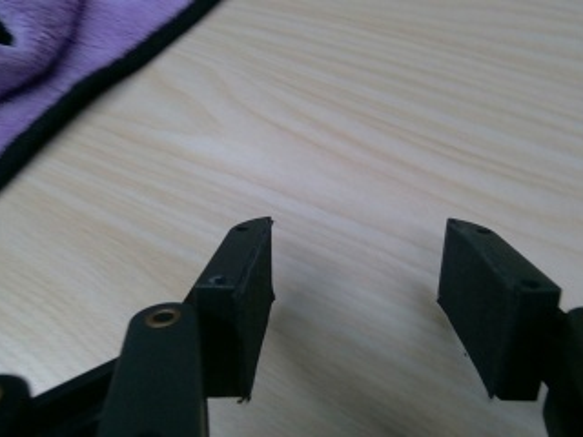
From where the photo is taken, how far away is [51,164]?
151 mm

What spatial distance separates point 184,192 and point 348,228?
5.7 cm

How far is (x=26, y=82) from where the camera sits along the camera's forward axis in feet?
0.550

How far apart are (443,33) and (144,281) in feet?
0.518

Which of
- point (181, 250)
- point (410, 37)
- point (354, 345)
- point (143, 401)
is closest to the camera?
point (143, 401)

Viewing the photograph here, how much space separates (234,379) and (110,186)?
0.098m

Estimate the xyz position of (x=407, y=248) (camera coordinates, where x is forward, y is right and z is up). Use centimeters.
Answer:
(12.0, 3.6, -0.9)

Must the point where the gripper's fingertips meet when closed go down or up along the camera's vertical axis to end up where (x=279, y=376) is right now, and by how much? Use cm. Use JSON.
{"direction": "down", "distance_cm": 3.5}

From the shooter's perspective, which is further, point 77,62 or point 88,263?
point 77,62

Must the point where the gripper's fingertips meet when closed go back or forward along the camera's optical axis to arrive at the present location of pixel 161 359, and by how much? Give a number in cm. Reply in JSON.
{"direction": "back", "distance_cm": 5.4}

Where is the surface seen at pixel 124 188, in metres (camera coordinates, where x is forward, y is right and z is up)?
(0.142, -0.058, 0.010)

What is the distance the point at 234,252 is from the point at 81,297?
68mm

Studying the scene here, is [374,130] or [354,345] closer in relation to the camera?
[354,345]

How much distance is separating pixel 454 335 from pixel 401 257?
1.05 inches

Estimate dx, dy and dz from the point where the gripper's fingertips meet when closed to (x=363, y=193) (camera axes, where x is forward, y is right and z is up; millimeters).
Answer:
(20, 8, 15)

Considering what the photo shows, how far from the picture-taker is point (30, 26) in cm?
15.9

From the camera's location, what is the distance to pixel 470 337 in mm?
78

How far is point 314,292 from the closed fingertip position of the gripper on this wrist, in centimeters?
1.8

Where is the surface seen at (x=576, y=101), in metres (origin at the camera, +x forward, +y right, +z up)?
(0.144, 0.110, 0.045)

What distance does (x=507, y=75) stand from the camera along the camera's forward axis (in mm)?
154

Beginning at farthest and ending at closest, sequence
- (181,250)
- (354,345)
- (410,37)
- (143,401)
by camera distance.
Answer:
1. (410,37)
2. (181,250)
3. (354,345)
4. (143,401)

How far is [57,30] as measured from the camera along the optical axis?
0.167m

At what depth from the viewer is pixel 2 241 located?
13.5 centimetres

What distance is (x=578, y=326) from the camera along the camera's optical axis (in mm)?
60

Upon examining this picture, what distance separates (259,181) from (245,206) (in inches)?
0.44

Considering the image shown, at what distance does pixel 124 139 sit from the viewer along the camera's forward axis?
6.07 inches

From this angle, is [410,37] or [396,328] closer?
[396,328]
